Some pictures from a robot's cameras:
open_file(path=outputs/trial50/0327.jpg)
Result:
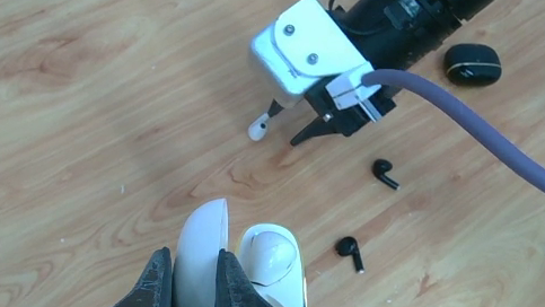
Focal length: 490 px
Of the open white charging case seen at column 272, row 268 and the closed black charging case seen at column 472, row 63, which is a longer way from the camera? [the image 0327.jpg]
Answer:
the closed black charging case
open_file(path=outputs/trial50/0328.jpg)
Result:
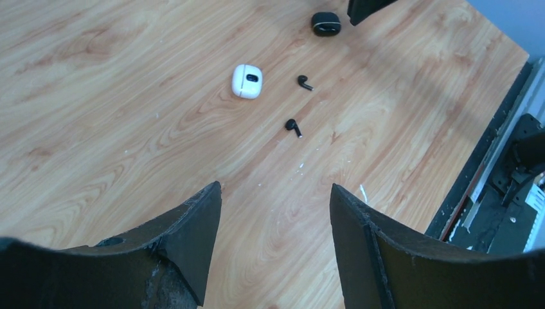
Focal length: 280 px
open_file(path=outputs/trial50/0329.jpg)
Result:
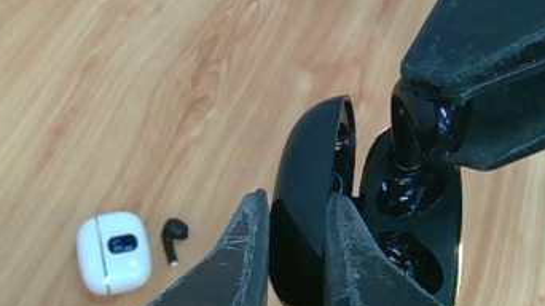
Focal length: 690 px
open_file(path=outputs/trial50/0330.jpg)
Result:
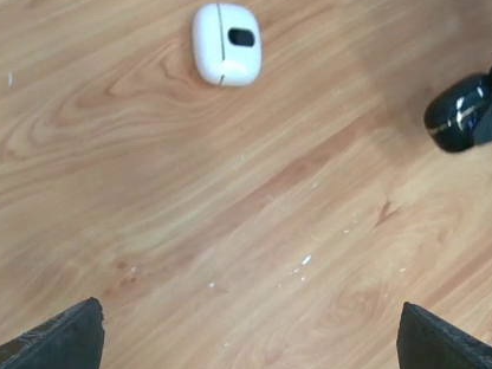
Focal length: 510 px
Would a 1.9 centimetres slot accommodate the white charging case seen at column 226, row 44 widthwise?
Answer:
no
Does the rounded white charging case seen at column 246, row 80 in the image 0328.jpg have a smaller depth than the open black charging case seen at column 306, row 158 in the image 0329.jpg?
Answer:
no
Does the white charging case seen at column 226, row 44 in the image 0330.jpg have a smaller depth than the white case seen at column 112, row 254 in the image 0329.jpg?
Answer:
yes
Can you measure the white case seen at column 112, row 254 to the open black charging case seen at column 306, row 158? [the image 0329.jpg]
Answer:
32.4 centimetres
